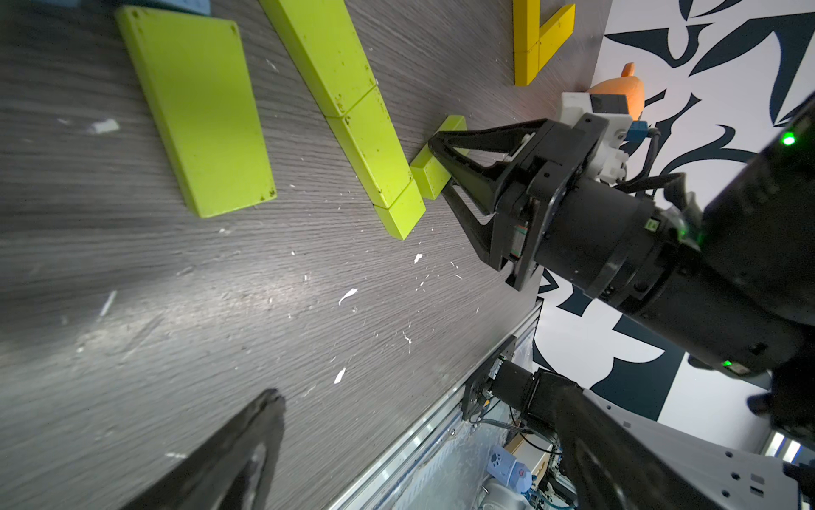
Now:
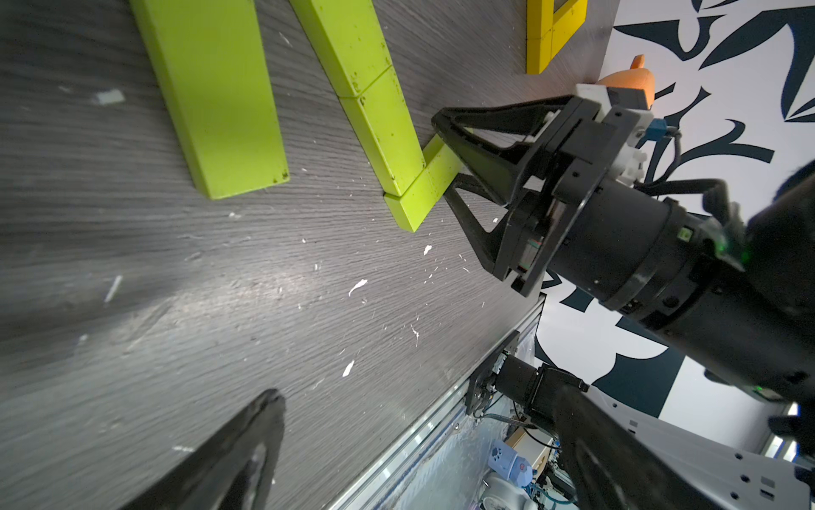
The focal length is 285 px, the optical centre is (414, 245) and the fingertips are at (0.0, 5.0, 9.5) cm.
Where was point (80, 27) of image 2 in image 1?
[79, 66]
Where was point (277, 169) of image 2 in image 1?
[264, 188]
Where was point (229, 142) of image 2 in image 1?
[218, 164]
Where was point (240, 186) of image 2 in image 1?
[229, 205]
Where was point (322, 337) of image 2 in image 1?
[313, 345]
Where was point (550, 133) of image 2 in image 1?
[525, 152]
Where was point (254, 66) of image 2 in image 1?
[240, 89]
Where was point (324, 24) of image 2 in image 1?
[308, 50]
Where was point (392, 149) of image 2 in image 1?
[378, 164]
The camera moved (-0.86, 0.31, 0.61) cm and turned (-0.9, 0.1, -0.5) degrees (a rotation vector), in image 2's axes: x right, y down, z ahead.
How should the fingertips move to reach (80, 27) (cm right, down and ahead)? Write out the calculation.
Match in image 1: (79, 66)
Lens distortion: small
Without the rotation = (79, 66) rotated by (0.9, -0.1, 0.5) degrees = (76, 56)
Parallax in y = 56 - 27 = 29 px
Pixels from centre = 56 - 245 = -189 px
Depth = (focal length × move down - pixels from centre × move ahead) / parallax = (285 × 0.31 - (-189) × 0.61) / 29 = (88.35 - (-115.29)) / 29 = 203.64 / 29 = 7.0 cm
Right of the camera ≈ -8.2 cm
Down from the camera ≈ -5.0 cm
Offset = (right, down, depth) - fingertips = (-8.2, -5.0, 7.0) - (0.0, 5.0, 9.5) = (-8.2, -10.0, -2.5) cm
Would closing now pinch that exact spot? no
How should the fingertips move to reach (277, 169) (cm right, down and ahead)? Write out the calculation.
Match in image 1: (264, 188)
Lens distortion: small
Without the rotation = (264, 188) rotated by (0.9, -0.1, 0.5) degrees = (263, 182)
Parallax in x = 263 - 277 = -14 px
Pixels from centre = 263 - 414 = -151 px
Depth = (focal length × move right - pixels from centre × move ahead) / parallax = (285 × (-0.86) - (-151) × 0.61) / (-14) = (-245.1 - (-92.11)) / (-14) = -152.99 / (-14) = 10.9 cm
Right of the camera ≈ -5.2 cm
Down from the camera ≈ -2.7 cm
Offset = (right, down, depth) - fingertips = (-5.2, -2.7, 10.9) - (0.0, 5.0, 9.5) = (-5.2, -7.7, 1.4) cm
Would closing now pinch that exact spot? no
